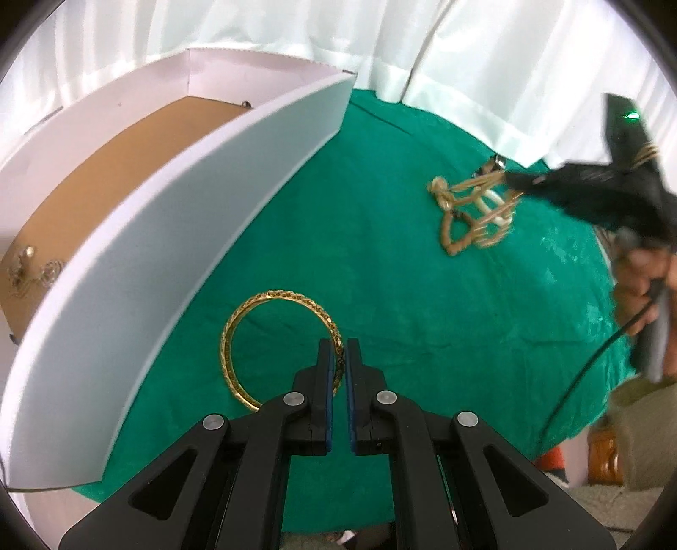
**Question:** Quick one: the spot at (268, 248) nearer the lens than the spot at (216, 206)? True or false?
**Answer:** false

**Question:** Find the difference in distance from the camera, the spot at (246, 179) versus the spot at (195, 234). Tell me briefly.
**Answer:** Roughly 1.2 inches.

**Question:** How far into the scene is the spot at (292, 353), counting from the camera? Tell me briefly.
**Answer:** About 6.6 inches from the camera.

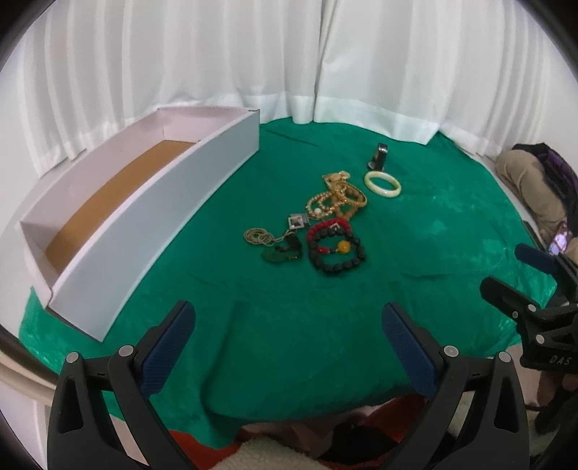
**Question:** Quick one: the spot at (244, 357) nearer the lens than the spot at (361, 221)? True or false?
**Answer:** true

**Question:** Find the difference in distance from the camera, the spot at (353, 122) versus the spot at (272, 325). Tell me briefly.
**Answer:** Roughly 16.7 inches.

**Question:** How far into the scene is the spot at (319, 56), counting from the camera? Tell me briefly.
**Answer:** About 19.0 inches from the camera.

